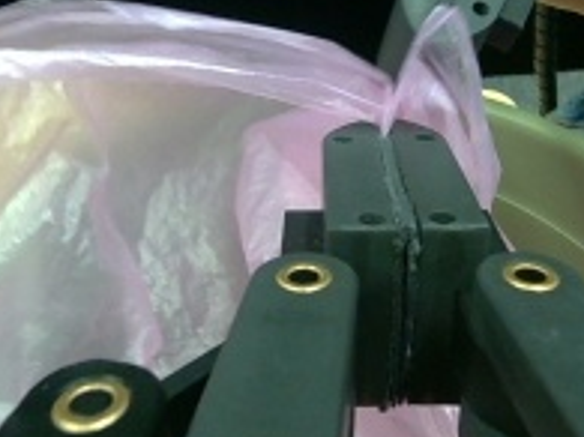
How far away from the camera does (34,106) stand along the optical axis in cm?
18.6

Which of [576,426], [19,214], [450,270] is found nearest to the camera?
[576,426]

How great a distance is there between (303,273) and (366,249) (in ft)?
0.04

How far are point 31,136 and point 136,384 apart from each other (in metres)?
0.14

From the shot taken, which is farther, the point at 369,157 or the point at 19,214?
the point at 19,214

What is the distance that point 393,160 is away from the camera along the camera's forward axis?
0.10 meters

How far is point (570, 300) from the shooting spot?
0.232 feet

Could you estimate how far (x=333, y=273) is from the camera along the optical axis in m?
0.08

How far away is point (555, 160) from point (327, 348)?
152 mm

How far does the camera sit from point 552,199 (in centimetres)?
20.0

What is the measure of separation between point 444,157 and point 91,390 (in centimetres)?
6.4

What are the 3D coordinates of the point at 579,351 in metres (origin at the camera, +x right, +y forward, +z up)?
(0.028, 0.062, -0.013)

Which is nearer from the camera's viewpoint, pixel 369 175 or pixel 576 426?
pixel 576 426

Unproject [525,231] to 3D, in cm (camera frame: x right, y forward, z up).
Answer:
(7.7, 21.2, -0.4)

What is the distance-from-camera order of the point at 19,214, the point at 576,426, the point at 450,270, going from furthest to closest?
the point at 19,214 > the point at 450,270 > the point at 576,426

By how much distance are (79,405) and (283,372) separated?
18 mm

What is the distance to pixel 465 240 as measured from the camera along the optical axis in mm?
85

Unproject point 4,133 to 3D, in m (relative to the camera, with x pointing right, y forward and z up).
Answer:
(-0.082, 0.188, 0.025)

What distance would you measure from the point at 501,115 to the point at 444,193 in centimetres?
11.8

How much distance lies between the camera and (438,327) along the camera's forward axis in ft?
0.28

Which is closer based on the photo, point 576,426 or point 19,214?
point 576,426

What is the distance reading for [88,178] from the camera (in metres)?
0.19

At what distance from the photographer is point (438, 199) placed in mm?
91
